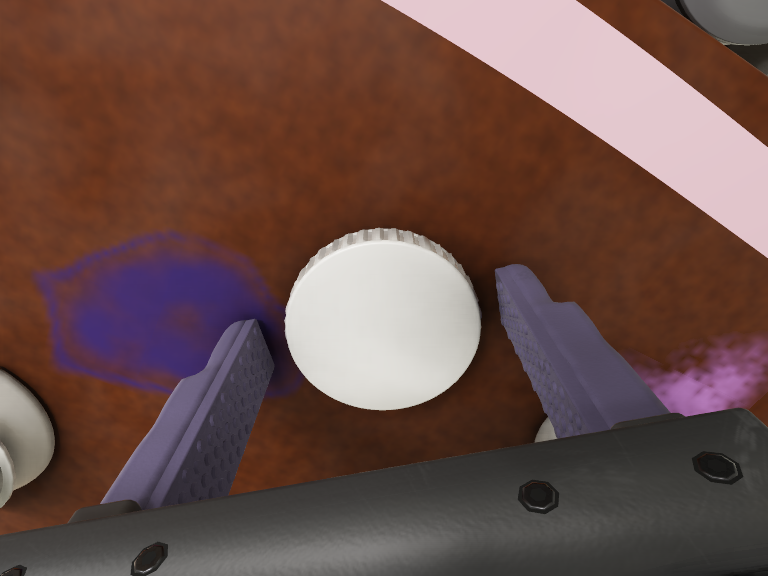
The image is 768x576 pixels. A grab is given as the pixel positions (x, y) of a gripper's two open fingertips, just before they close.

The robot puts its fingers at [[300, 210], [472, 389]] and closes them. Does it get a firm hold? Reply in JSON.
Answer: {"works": true}

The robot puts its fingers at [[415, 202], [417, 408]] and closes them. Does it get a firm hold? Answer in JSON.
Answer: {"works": true}

